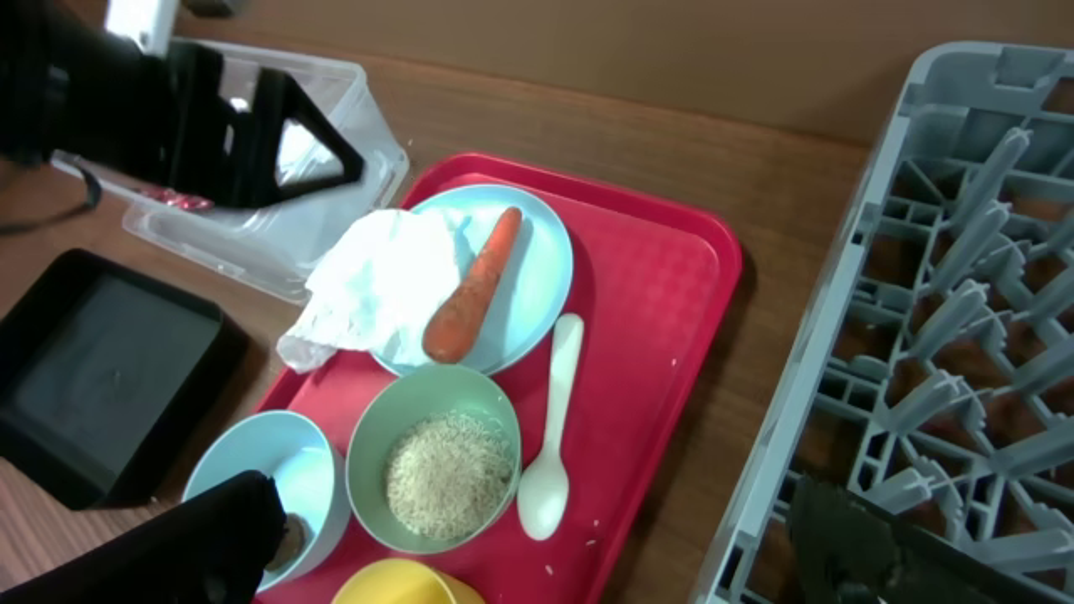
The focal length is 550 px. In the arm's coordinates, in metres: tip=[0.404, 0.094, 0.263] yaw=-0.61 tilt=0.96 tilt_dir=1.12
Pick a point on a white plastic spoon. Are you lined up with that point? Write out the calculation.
White plastic spoon: pixel (542, 485)
Going straight down, the gripper lands at: (629, 574)
Gap right in the image ≈ -0.052 m
Gap up in the image ≈ 0.054 m
Image right, in the arm's axes = (cos(yaw), sin(yaw)) = (cos(-0.61), sin(-0.61)) = (0.820, -0.573)
Image up, in the arm's axes = (-sin(yaw), cos(yaw)) = (0.573, 0.820)
Move = gap right · image right + gap up · image up = -0.052 · (0.820, -0.573) + 0.054 · (0.573, 0.820) = (-0.012, 0.074) m
Goal = tip + move = (0.404, 0.094) + (-0.012, 0.074) = (0.392, 0.168) m
Distance to move = √((-0.012)² + 0.074²) = 0.075 m
Lined up (within 0.02 m)? 0.075 ≥ 0.02, so no
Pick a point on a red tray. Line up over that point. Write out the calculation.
Red tray: pixel (658, 257)
Going straight down, the gripper lands at: (629, 574)
Gap right in the image ≈ 0.039 m
Gap up in the image ≈ 0.221 m
Image right, in the arm's axes = (cos(yaw), sin(yaw)) = (cos(-0.61), sin(-0.61)) = (0.820, -0.573)
Image up, in the arm's axes = (-sin(yaw), cos(yaw)) = (0.573, 0.820)
Move = gap right · image right + gap up · image up = 0.039 · (0.820, -0.573) + 0.221 · (0.573, 0.820) = (0.159, 0.159) m
Goal = tip + move = (0.404, 0.094) + (0.159, 0.159) = (0.563, 0.253) m
Distance to move = √(0.159² + 0.159²) = 0.225 m
Already lined up (within 0.02 m)? 0.225 ≥ 0.02, so no
